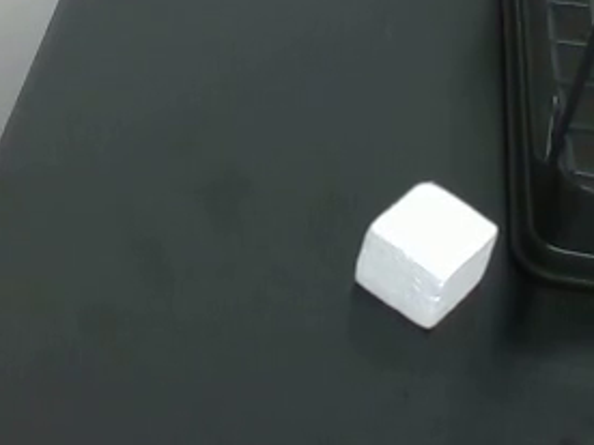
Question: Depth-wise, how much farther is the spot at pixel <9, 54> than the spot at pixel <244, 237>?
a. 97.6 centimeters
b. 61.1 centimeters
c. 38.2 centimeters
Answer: c

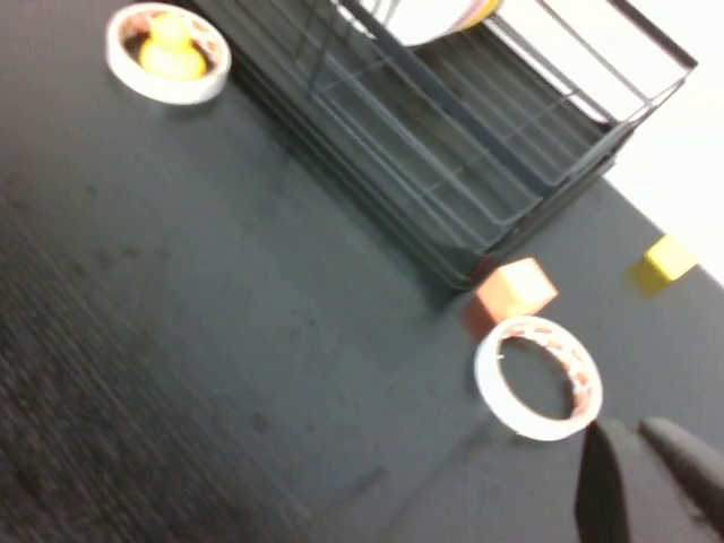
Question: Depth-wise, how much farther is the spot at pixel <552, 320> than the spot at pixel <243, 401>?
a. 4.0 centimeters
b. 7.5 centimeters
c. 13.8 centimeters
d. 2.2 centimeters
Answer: c

